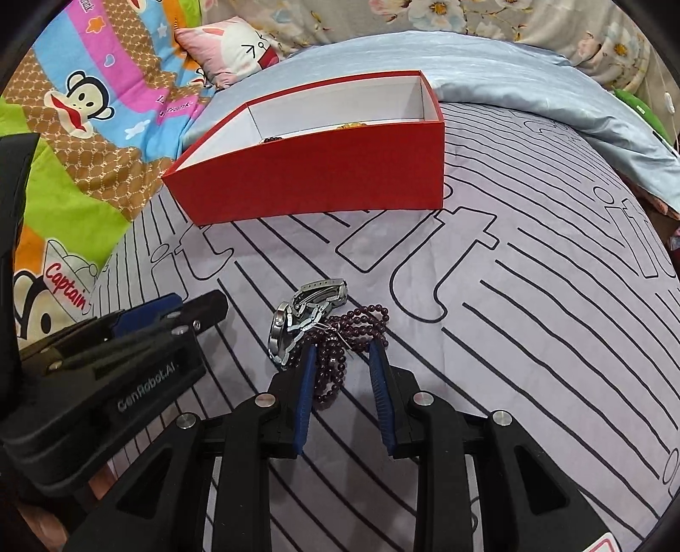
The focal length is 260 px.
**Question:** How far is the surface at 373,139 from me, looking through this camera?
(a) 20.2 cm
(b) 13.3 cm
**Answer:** b

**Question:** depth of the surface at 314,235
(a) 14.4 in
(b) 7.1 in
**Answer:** b

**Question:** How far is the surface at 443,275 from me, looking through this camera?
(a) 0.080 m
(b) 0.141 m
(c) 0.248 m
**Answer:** b

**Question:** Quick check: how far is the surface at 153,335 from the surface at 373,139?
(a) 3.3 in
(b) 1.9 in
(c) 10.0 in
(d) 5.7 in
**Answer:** d

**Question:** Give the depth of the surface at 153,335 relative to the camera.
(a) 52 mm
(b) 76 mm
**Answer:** b

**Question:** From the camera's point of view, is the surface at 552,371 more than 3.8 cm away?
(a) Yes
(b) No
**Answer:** a

